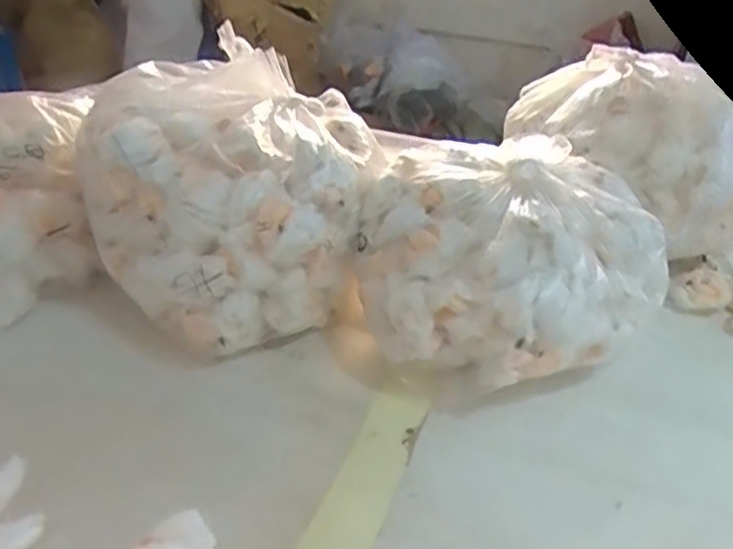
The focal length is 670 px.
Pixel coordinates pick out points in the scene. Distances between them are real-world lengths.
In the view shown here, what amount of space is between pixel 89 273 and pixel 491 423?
0.40 meters

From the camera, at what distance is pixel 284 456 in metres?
0.49

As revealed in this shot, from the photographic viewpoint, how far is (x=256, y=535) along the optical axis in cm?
42.5

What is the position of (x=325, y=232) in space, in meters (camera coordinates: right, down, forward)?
(-0.035, -0.035, 0.559)

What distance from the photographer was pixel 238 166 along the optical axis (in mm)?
545

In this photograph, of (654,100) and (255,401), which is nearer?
(255,401)

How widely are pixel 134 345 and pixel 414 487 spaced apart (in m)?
0.26

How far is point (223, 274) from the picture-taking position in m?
0.53

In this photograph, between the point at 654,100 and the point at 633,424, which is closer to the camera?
the point at 633,424

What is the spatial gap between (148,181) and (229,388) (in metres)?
0.18

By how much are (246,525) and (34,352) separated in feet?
0.81

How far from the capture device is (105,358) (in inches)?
21.72

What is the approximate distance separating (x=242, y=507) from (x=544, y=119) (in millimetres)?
573

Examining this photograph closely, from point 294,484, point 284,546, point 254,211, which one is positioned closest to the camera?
point 284,546

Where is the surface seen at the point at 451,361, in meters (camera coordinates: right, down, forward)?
(0.068, 0.070, 0.536)

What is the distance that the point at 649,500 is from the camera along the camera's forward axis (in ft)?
1.56

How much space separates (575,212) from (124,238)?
1.243 feet

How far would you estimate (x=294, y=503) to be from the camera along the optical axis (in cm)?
45.2

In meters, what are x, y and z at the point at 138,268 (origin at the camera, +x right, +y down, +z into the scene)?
(-0.190, -0.005, 0.557)

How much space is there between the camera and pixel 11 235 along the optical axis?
57.2cm

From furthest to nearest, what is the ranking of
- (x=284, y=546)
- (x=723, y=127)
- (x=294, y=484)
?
(x=723, y=127)
(x=294, y=484)
(x=284, y=546)

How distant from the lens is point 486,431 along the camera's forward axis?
519mm
